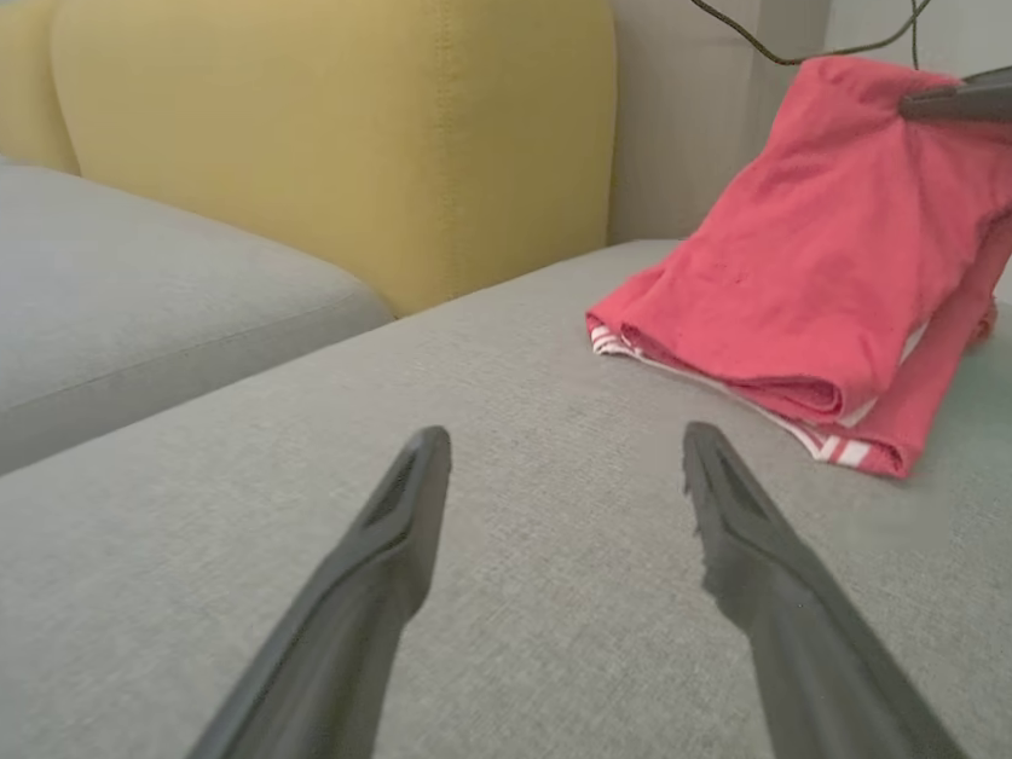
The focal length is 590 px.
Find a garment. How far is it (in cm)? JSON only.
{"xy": [828, 282], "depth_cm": 29.5}
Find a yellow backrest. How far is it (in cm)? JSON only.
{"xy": [334, 114], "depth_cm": 60.8}
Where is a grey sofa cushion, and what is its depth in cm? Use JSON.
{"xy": [515, 658], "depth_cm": 16.5}
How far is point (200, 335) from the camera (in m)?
0.462
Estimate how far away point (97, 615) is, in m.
0.173
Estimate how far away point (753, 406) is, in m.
0.295
